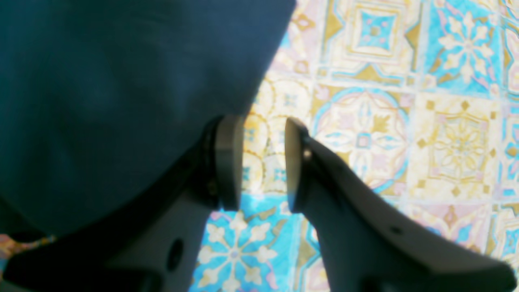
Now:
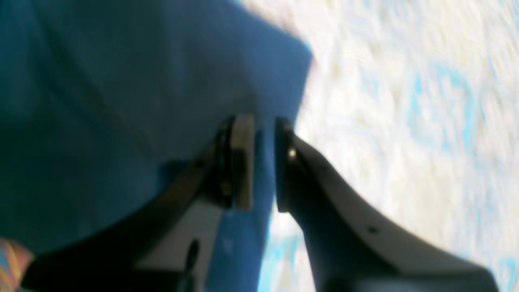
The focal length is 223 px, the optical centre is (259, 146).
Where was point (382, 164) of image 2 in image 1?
[406, 122]
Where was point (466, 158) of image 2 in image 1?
[512, 101]
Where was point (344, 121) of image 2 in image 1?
[352, 78]
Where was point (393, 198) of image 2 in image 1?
[425, 159]
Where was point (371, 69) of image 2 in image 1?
[376, 11]
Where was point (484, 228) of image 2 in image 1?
out of view
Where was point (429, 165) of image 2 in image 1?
[466, 115]
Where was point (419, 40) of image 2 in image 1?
out of view
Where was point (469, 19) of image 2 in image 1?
out of view
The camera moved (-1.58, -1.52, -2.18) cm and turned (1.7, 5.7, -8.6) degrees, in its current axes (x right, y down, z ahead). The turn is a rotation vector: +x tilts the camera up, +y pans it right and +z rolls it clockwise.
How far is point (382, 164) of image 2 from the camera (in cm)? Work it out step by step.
In image 1: (406, 122)
Lens distortion: small
Without the rotation = (406, 122) rotated by (-1.7, -5.7, 8.6) degrees = (377, 149)
Disparity in y = 149 − 164 = -15 px
Pixels from centre = 149 − 146 = 3 px
Depth = (focal length × move down − pixels from centre × move ahead) / disparity = (223 × (-1.52) − 3 × (-2.18)) / (-15) = (-338.96 − (-6.54)) / (-15) = -332.42 / (-15) = 22.2 cm
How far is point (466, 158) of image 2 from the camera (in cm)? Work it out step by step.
In image 1: (512, 101)
Lens distortion: too large to triangulate
Depth ≈ 24.3 cm
